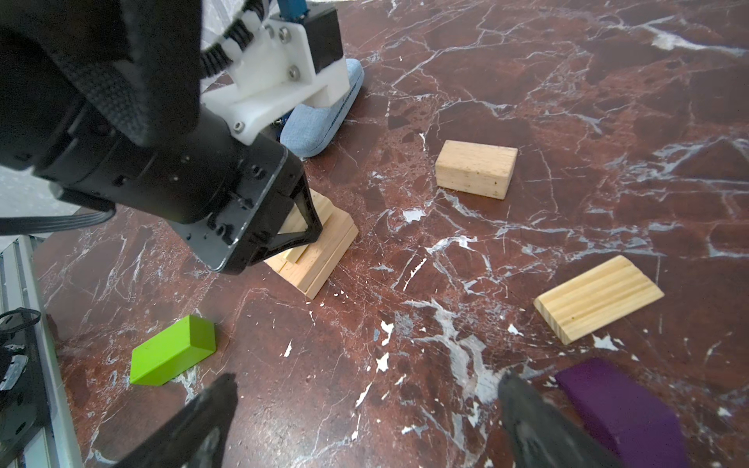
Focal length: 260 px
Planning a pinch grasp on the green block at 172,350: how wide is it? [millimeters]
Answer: 40mm
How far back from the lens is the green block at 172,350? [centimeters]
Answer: 22.6cm
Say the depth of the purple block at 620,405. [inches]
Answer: 5.3in
